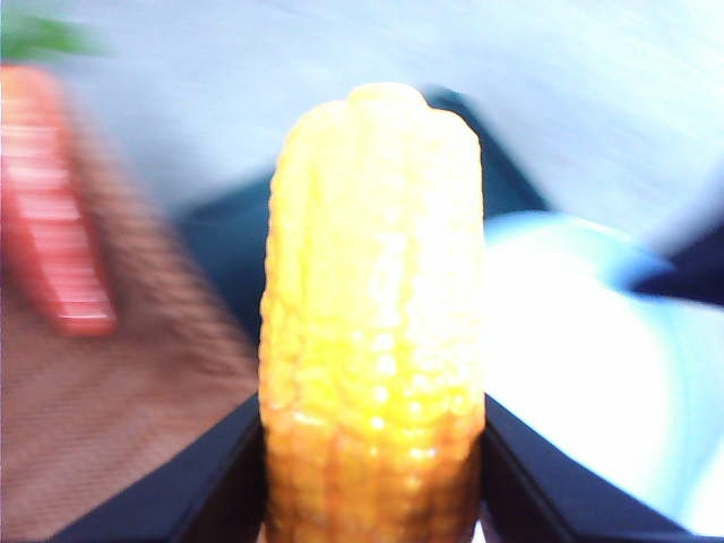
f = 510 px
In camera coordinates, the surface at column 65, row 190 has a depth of 288 millimeters.
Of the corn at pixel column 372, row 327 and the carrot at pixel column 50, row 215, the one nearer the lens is the corn.
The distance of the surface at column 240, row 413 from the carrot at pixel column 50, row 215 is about 237 millimeters.
